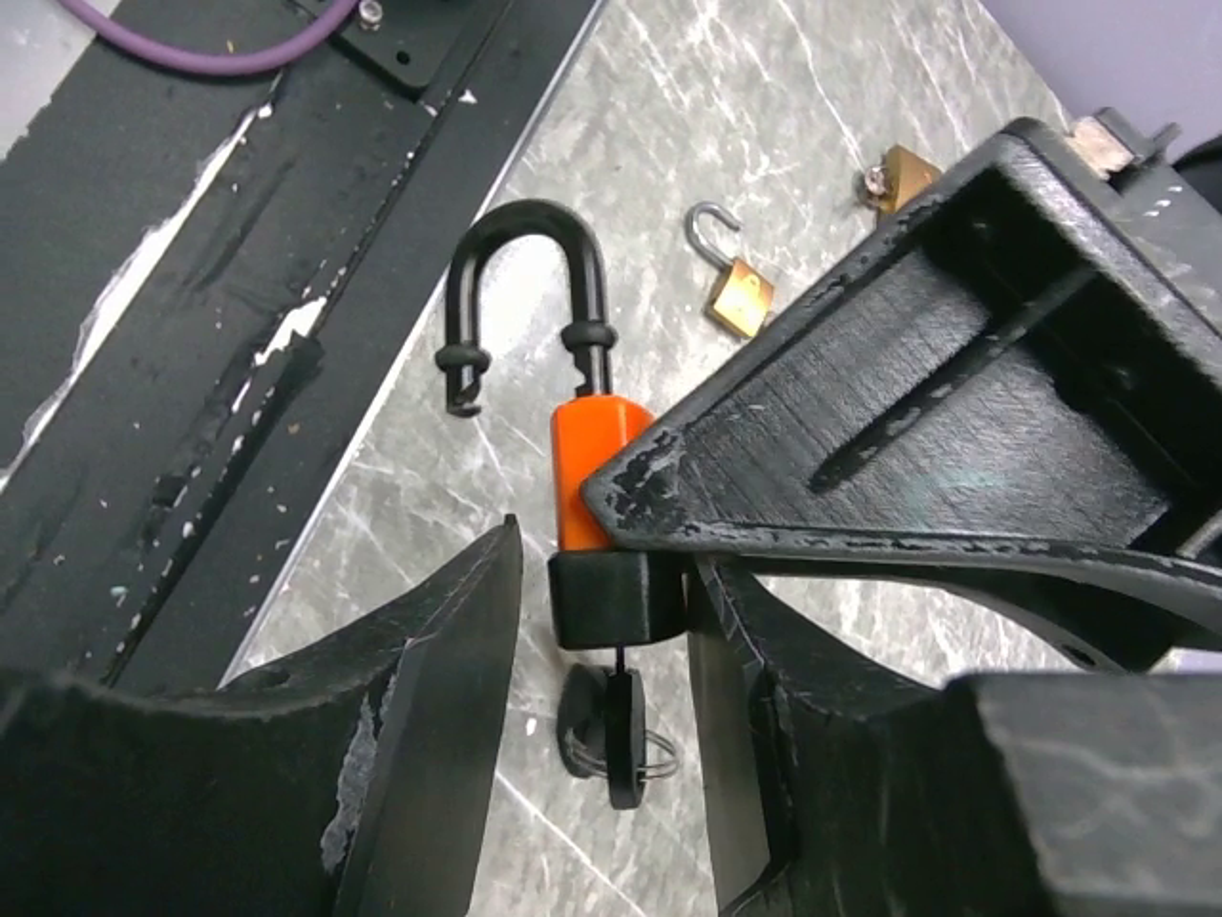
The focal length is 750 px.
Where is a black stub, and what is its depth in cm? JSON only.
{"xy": [613, 597], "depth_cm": 12.1}
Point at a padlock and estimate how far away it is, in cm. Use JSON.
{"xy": [739, 300], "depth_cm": 42.3}
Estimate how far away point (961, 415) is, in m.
0.12
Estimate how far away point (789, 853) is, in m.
0.06
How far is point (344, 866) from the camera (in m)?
0.07
